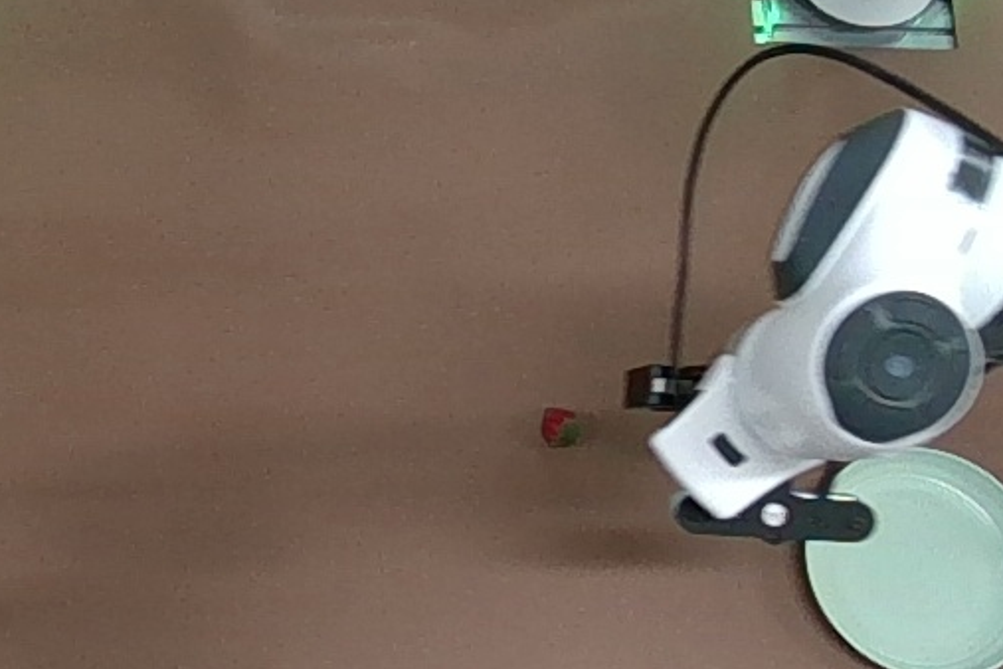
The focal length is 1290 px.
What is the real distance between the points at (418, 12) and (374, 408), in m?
0.41
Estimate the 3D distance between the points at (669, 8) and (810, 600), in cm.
59.5
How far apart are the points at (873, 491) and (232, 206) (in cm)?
61.6
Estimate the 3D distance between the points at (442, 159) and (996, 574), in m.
0.60
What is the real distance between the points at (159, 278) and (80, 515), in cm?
23.0
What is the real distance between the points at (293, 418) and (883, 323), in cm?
61.3
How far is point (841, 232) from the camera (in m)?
0.62
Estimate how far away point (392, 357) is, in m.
1.14
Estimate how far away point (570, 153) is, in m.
1.21
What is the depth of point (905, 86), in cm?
123.1
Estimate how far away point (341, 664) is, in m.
1.06
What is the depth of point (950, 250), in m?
0.59
